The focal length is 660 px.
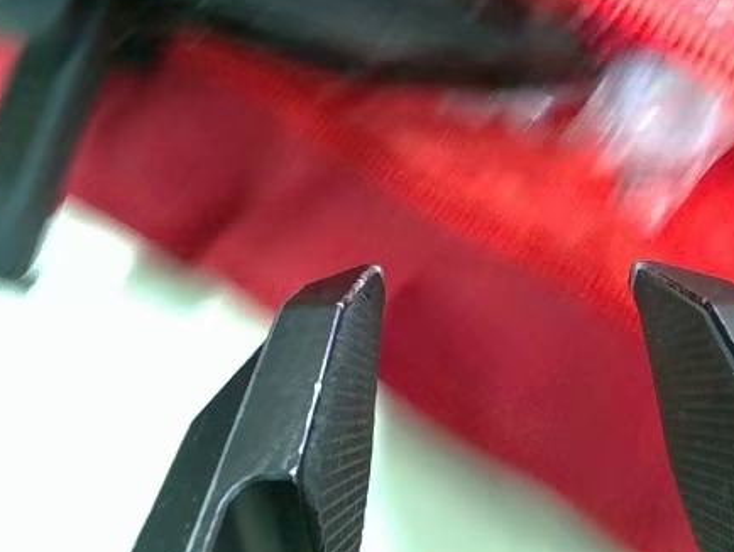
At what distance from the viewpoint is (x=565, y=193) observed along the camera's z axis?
11.5 cm

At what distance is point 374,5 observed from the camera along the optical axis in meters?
0.099

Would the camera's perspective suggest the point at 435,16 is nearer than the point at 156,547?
No

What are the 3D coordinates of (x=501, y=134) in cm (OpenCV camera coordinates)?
(2.5, -2.6, 11.8)

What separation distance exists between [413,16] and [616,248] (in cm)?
5.3

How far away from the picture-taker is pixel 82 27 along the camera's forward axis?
103 mm

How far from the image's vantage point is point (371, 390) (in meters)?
0.093

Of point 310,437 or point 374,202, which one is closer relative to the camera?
point 310,437

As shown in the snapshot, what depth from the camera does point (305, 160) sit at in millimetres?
134

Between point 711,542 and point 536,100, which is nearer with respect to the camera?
point 711,542

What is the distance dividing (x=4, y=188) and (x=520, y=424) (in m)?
0.092

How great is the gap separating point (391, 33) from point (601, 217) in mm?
48

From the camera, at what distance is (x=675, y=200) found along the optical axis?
0.110 meters

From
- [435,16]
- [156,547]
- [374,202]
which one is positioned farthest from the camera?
[374,202]

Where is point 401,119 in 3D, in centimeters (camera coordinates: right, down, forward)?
(0.7, -2.9, 12.2)

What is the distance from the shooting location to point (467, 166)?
11.9 cm

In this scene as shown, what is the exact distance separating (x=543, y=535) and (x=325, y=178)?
0.257ft

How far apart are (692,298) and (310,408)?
0.153 ft

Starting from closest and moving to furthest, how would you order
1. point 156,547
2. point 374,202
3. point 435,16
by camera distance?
1. point 156,547
2. point 435,16
3. point 374,202

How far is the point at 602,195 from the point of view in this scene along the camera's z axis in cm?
11.3

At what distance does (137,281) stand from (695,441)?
0.103 metres

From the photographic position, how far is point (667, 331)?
0.272 ft

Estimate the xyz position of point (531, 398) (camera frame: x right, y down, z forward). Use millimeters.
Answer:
(30, 22, 117)
